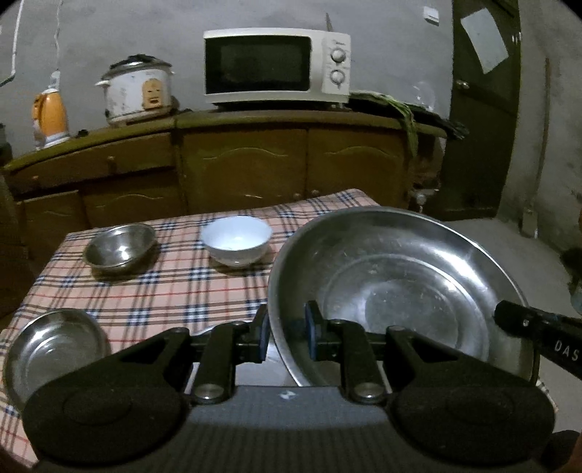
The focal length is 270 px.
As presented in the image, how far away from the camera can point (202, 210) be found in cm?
81.3

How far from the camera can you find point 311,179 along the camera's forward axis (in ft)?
2.69

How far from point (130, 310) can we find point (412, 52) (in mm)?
1562

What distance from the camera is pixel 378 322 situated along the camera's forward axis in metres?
0.18

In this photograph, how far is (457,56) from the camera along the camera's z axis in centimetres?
104.1

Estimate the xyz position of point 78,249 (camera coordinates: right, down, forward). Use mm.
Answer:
(-528, 2, 524)

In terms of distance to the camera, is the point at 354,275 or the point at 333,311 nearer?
the point at 333,311

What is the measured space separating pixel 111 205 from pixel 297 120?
64.4 centimetres

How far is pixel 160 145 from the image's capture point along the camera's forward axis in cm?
66.7

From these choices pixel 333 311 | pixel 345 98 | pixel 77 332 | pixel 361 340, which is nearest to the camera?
pixel 361 340

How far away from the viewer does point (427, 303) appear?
0.632ft

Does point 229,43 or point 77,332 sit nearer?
point 77,332

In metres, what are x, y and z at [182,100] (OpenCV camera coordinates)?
(-0.484, -0.661, 1.017)

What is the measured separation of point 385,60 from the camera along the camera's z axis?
1039mm

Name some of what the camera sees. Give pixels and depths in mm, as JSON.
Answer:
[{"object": "checked tablecloth", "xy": [175, 287], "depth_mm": 442}, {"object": "large steel basin", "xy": [397, 287], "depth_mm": 203}]

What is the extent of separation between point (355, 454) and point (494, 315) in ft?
0.65

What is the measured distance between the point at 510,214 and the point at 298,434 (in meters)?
2.50

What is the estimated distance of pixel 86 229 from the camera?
74.9 cm
